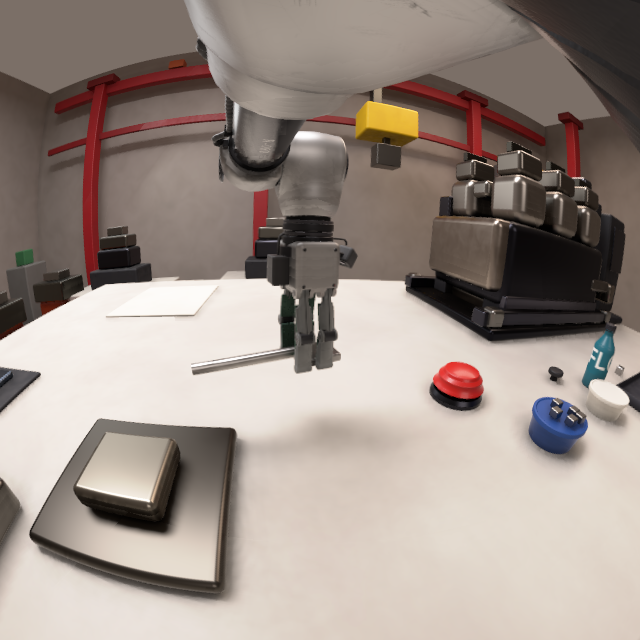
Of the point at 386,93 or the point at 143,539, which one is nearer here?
the point at 143,539

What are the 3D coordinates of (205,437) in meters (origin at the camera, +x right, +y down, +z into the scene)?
(-0.155, 0.159, 0.342)

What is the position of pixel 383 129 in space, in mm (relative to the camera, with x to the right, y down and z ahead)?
(652, -1956, 2414)

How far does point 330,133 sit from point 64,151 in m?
4.36

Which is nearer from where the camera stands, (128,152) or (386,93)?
(128,152)

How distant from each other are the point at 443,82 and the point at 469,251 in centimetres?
465.6

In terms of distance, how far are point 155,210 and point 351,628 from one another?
441.1 centimetres

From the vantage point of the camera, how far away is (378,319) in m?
0.92

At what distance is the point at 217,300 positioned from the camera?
106.0cm

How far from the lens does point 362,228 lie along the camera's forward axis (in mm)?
3944

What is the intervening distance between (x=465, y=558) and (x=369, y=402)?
12.32 inches

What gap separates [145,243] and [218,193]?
130.8cm

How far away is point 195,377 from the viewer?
52.6 centimetres

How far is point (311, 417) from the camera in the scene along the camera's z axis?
0.44m

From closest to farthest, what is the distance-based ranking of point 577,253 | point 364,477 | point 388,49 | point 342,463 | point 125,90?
point 388,49 < point 364,477 < point 342,463 < point 577,253 < point 125,90

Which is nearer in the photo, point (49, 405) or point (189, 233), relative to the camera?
point (49, 405)

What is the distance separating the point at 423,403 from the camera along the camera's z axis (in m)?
0.48

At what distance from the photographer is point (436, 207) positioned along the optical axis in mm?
3985

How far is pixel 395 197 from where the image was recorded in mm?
3852

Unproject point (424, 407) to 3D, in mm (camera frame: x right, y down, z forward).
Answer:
(186, 156, 466)

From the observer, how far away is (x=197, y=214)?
11.535 feet

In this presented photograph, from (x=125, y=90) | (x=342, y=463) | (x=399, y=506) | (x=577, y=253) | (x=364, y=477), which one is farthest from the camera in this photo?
(x=125, y=90)

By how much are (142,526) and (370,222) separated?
4.18 metres
